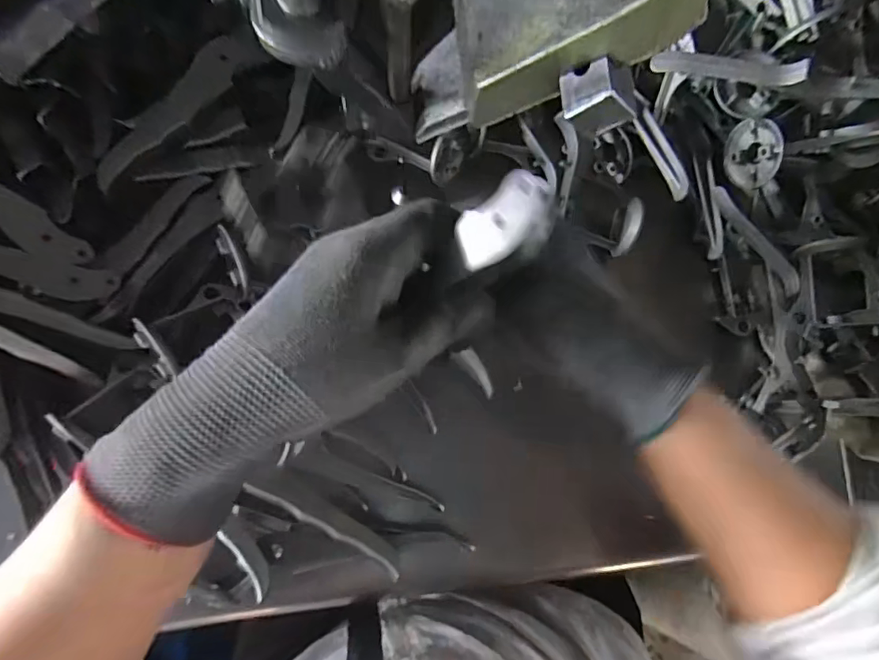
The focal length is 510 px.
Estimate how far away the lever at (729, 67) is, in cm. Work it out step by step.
Edges: (649, 64), (807, 76)
Real span ≈ 10.1 cm
Apparent span = √((807 - 649)² + (76 - 64)²) = 158 px
Distance = focal length · real span / apparent span = 510 · 10.1 / 158 = 32.6 cm
